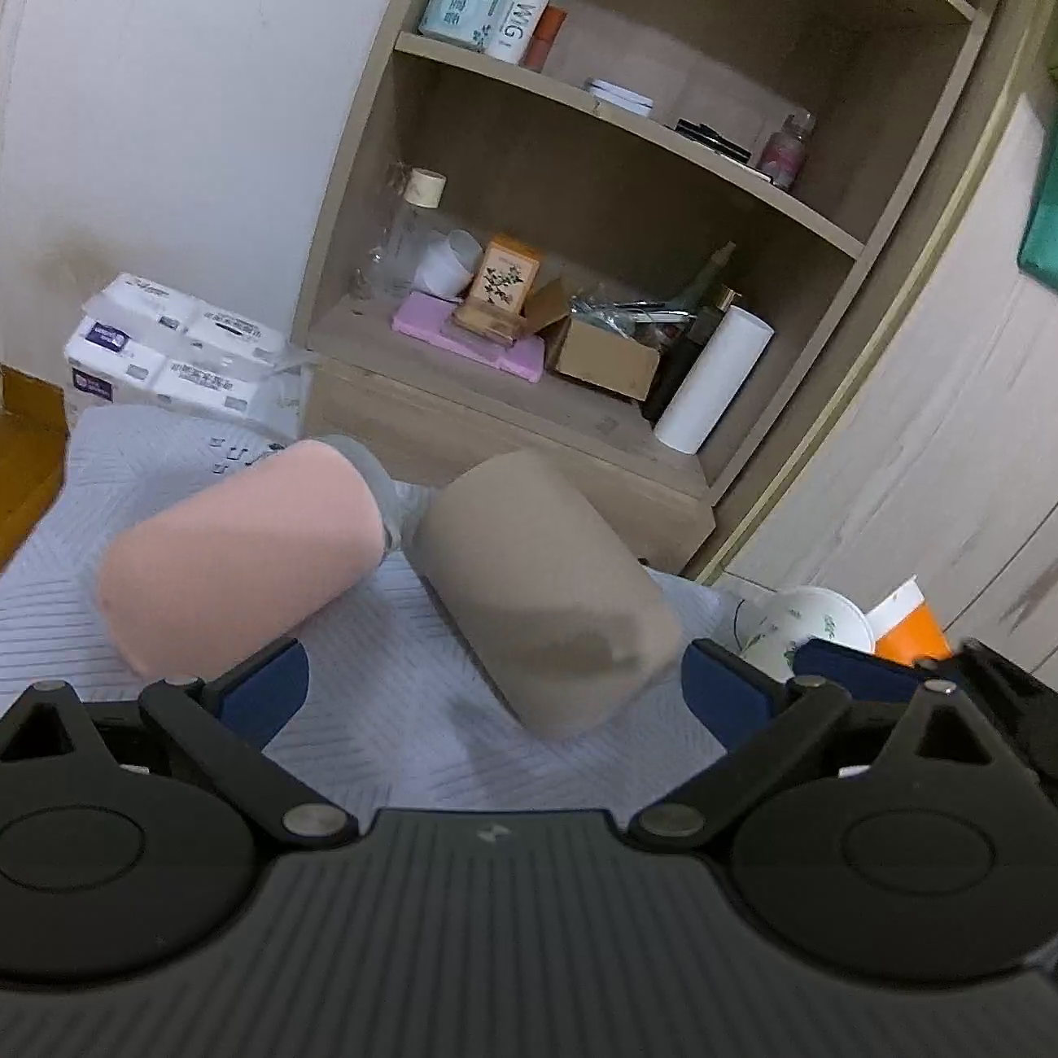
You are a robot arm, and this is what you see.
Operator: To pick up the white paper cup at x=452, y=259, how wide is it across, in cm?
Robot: approximately 6.7cm
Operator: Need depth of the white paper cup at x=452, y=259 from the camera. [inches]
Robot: approximately 27.6in
